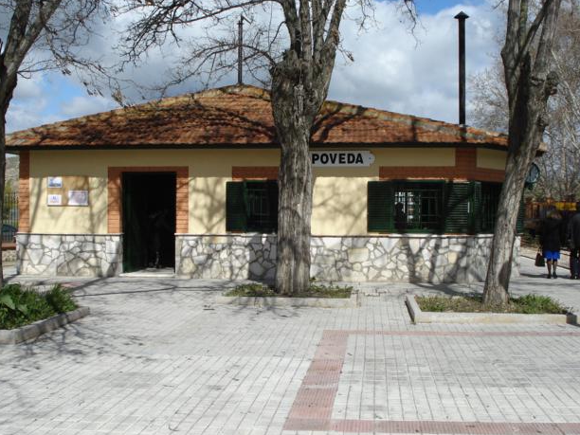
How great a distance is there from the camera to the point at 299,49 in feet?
41.4

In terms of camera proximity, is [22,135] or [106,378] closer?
[106,378]

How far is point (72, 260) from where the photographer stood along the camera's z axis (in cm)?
1645

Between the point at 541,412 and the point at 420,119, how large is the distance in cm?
1081

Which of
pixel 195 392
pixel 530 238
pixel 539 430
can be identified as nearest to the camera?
pixel 539 430

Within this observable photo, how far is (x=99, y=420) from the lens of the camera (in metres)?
5.71

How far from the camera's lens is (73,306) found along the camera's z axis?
34.6ft

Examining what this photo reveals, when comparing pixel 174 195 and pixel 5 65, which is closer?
pixel 5 65

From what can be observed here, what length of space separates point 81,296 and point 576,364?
9038mm

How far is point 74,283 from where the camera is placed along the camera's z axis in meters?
15.1

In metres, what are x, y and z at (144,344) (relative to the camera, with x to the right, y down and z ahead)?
(-1.90, 1.66, 8.89)

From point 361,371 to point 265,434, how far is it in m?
2.28

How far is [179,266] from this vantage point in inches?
635

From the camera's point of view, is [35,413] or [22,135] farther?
[22,135]

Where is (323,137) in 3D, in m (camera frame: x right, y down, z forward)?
(0.75, -1.79, 15.40)

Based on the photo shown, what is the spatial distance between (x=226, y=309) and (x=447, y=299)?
3787 mm

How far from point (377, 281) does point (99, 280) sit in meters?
6.34

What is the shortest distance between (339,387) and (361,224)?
888cm

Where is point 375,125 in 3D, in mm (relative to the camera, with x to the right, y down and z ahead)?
(1987, -2130, 15938)

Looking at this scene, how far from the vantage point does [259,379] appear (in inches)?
280

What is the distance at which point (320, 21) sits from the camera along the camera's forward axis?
12.7 meters

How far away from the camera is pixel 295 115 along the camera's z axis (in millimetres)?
12324

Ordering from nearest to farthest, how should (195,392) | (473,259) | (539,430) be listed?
(539,430), (195,392), (473,259)
